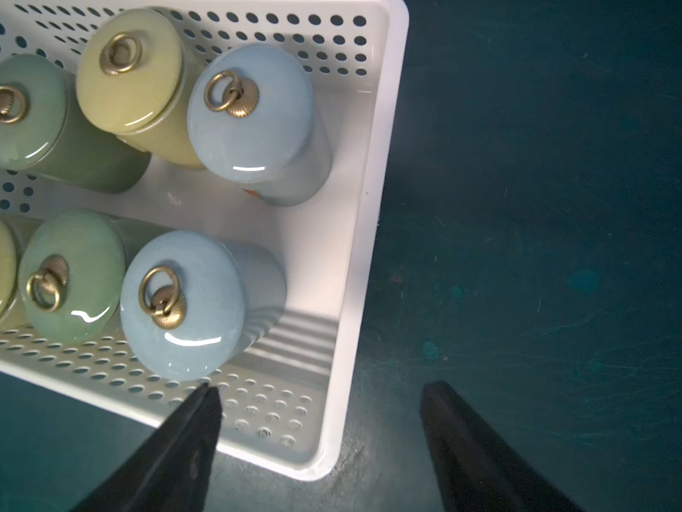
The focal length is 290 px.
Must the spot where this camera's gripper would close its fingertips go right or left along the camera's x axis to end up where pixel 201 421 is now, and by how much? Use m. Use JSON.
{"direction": "left", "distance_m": 0.032}

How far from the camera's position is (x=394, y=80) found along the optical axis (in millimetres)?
164

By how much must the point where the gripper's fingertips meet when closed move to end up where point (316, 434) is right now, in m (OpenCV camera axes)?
(-0.006, 0.048, 0.071)

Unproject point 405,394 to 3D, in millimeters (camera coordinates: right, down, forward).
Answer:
(48, 99, 231)

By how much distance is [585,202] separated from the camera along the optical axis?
0.743 ft

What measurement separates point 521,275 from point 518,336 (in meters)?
0.04

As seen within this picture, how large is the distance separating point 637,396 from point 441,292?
140mm

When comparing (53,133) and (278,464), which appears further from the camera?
(53,133)

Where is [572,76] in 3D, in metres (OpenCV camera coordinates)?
(0.174, -0.127, 0.230)

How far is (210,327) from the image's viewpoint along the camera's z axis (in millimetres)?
149

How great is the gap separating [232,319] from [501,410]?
0.665 feet

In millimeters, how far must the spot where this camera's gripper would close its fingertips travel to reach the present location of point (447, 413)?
40

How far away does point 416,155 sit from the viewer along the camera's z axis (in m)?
0.24

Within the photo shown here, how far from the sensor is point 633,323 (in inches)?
8.71

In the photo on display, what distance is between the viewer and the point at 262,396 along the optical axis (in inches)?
7.68

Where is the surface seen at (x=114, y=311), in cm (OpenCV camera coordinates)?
(-14.1, 3.2, 16.6)

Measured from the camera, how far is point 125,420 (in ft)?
0.81

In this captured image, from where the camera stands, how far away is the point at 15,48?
20.8cm

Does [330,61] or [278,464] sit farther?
[330,61]

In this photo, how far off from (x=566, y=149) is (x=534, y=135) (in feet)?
0.08

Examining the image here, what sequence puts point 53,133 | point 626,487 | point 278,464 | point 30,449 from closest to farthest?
point 278,464 → point 53,133 → point 626,487 → point 30,449

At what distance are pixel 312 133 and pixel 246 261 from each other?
81mm

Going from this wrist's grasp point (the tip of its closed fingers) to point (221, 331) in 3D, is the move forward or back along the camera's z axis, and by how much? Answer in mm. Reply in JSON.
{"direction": "forward", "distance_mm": 55}

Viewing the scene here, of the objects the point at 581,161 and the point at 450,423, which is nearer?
the point at 450,423

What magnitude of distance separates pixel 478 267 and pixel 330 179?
13.3 centimetres

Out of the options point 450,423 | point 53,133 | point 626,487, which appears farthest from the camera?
point 626,487

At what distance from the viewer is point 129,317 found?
0.493 ft
